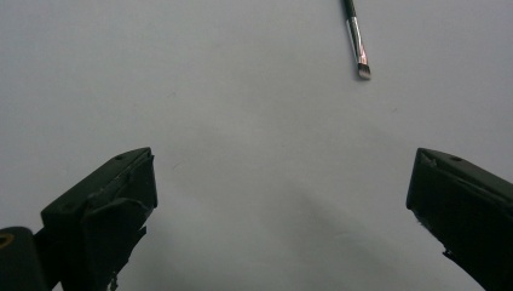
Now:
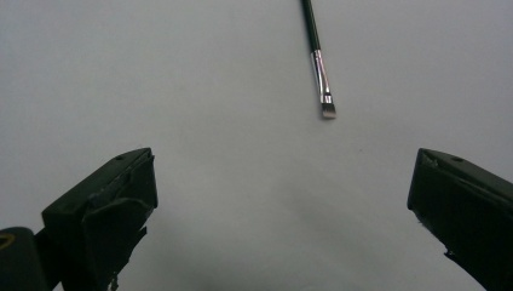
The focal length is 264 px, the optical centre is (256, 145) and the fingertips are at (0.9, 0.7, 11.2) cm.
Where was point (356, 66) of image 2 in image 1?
[391, 34]
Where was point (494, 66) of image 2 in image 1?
out of view
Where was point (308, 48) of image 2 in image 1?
[344, 15]
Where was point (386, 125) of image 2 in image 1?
[420, 88]
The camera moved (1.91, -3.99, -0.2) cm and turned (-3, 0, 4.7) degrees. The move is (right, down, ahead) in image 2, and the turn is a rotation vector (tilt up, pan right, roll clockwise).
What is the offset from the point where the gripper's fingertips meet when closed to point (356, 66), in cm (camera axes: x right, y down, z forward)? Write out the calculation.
In image 1: (391, 34)
Lens distortion: small
With the camera's turn undone = (391, 34) rotated by (3, 0, -4.7) degrees = (384, 6)
Shift in y = 6 - 66 = -60 px
Pixels from centre = 6 - 145 = -139 px
Depth = (focal length · move down - pixels from centre · move ahead) / shift = (264 · (-3.99) - (-139) · (-0.2)) / (-60) = (-1053.36 - 27.8) / (-60) = -1081.16 / (-60) = 18.0 cm
Right of the camera = (x - centre x) · depth / focal length = (356 - 256) · 18.0 / 264 = 6.8 cm
Down from the camera = (y - centre y) · depth / focal length = (66 - 145) · 18.0 / 264 = -5.4 cm
Offset = (right, down, depth) - fingertips = (6.8, -5.4, 18.0) - (0.9, 0.7, 11.2) = (5.9, -6.1, 6.8) cm
Would closing now pinch that exact spot? no
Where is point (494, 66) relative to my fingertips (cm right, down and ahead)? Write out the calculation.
In image 1: out of view, so can't triangulate
Estimated depth ≈ 17.2 cm
Right of the camera ≈ 15.7 cm
Down from the camera ≈ -5.2 cm
Offset = (right, down, depth) - fingertips = (15.7, -5.2, 17.2) - (0.9, 0.7, 11.2) = (14.8, -5.9, 6.0) cm
Would closing now pinch that exact spot? no
